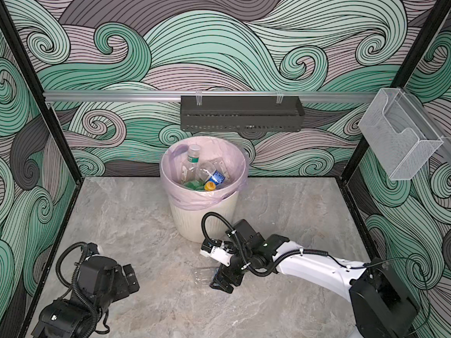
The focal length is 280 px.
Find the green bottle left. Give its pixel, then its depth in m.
(196, 185), 0.921 m
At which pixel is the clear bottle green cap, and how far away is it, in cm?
(192, 173), 97.1 cm
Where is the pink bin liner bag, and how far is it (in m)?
(175, 154), 0.941 m
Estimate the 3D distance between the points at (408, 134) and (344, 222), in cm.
41.2
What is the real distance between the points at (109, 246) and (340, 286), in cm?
77.8
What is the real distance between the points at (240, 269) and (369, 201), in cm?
69.9
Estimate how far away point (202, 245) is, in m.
0.77
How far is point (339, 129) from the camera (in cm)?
109.5
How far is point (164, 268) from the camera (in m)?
0.96
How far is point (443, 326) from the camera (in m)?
0.78
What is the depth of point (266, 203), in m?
1.14
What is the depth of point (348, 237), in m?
1.04
